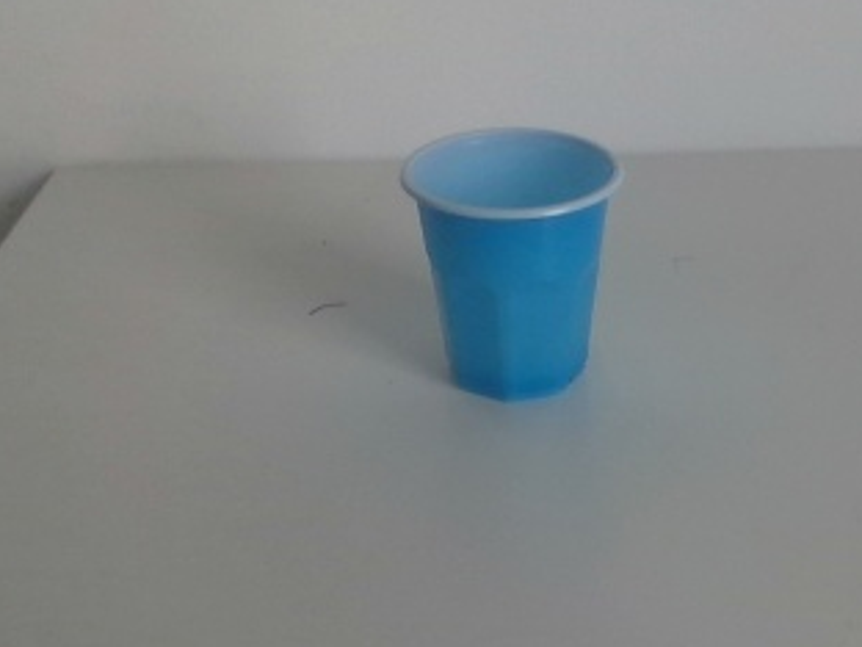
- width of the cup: 6 centimeters
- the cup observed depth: 45 centimeters
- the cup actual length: 9 centimeters
